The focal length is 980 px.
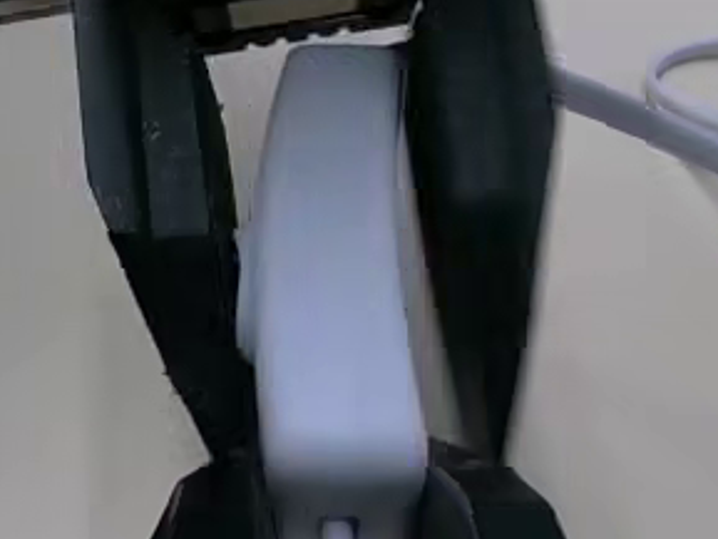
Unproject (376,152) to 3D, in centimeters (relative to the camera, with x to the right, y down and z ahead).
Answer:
(0.2, -1.2, 11.0)

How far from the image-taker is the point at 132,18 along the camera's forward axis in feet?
0.385

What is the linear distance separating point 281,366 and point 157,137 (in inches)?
1.35

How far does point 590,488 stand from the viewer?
0.202 metres

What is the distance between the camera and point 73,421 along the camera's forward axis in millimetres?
193

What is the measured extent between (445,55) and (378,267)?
0.113 ft

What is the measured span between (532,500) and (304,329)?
28mm

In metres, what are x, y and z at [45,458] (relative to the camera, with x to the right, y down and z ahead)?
(-0.062, 0.037, 0.186)

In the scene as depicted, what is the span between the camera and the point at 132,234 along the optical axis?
0.106 m

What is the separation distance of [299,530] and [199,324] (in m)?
0.028

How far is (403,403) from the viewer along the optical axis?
3.55 inches

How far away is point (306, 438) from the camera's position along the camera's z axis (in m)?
0.088

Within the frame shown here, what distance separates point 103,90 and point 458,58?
0.042 metres

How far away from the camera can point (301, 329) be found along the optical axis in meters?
0.095

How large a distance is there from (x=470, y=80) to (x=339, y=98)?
1.6 centimetres

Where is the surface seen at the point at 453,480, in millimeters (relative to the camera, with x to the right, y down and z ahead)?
(8, 18, 83)

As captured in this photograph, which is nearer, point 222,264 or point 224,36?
point 222,264

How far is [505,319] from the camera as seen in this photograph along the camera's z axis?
113 mm

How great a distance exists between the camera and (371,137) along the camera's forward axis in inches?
4.39
